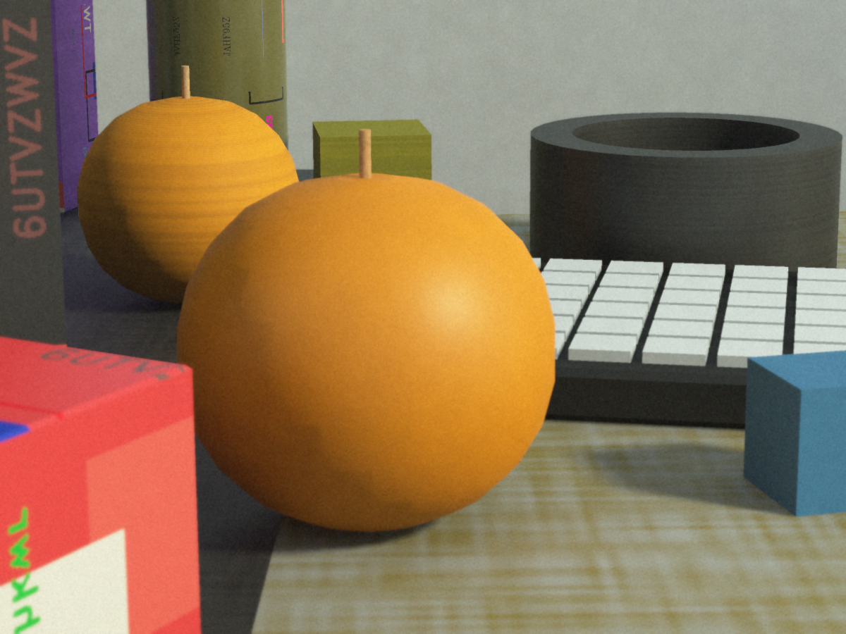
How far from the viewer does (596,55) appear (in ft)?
12.351

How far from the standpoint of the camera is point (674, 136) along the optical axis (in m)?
0.715

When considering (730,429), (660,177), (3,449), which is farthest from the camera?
(660,177)

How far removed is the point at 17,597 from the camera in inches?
12.15

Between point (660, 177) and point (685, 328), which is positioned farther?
point (660, 177)

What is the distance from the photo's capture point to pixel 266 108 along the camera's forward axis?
0.749m

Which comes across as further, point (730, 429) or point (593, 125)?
point (593, 125)

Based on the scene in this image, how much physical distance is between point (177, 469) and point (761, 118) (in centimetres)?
41.3

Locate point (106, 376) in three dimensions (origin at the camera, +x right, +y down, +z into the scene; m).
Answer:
(-0.053, 0.010, 0.335)

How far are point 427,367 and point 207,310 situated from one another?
0.159ft

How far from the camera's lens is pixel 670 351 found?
51.5 centimetres

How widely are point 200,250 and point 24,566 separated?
12.19 inches

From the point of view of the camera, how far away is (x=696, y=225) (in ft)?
2.070

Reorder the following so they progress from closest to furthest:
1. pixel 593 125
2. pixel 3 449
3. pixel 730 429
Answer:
pixel 3 449
pixel 730 429
pixel 593 125

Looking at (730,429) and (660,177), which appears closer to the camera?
(730,429)

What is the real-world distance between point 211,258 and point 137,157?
201 mm

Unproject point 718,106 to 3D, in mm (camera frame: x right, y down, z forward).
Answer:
(569, -405, 3881)

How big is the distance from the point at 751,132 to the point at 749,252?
8.2cm

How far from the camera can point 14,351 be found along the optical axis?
0.351 metres

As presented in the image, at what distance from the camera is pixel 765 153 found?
2.075 feet

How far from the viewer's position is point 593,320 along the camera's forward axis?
21.60 inches

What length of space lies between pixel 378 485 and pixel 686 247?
0.252 metres

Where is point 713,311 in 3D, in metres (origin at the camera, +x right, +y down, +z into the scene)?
(0.080, -0.001, 0.558)
